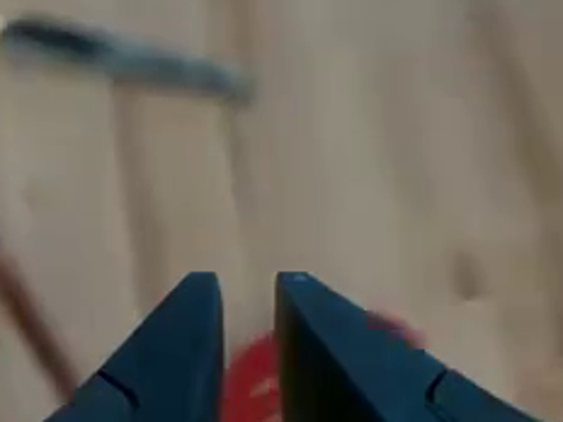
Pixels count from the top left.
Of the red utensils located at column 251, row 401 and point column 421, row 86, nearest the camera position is the red utensils located at column 251, row 401.
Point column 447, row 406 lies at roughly 7.2cm from the camera.
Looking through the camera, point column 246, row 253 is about 30.4cm away.
